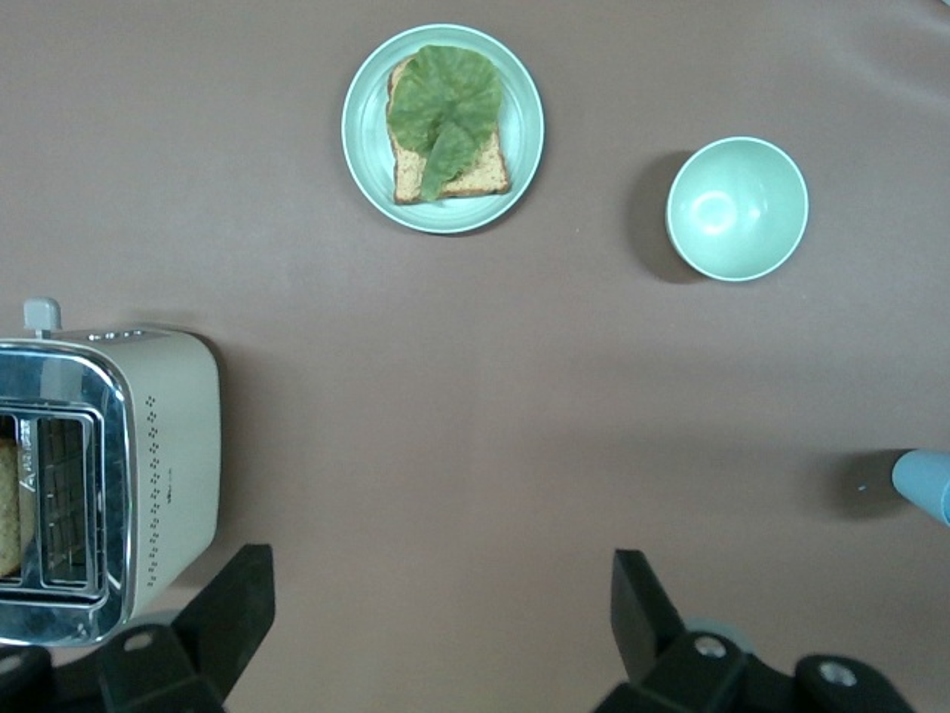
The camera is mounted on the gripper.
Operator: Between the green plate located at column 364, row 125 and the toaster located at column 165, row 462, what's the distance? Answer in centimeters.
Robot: 36.7 cm
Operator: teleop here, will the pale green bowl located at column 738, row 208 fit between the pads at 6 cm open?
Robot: no
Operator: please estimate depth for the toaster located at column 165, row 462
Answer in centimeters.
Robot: 49.8 cm
